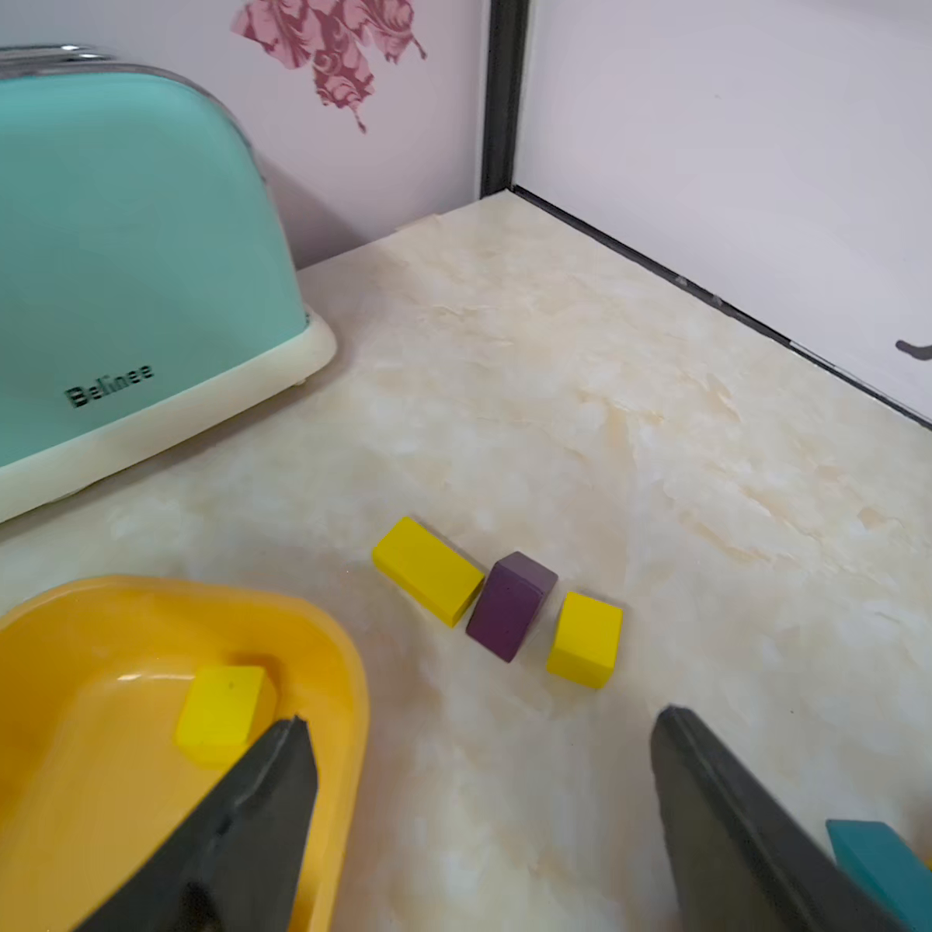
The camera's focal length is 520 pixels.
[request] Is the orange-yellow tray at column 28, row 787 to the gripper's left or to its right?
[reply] left
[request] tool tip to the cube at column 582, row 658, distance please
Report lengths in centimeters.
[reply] 16.8
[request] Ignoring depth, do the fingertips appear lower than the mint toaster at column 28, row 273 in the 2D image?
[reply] yes
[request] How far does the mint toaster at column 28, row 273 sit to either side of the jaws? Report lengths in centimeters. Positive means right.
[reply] -22.3
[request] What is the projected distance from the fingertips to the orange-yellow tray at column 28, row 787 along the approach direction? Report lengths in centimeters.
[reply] 7.5
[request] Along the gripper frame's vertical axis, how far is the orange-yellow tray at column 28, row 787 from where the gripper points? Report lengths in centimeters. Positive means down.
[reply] 13.3
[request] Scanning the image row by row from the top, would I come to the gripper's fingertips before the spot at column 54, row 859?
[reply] yes
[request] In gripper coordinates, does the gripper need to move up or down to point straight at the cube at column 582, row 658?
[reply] down
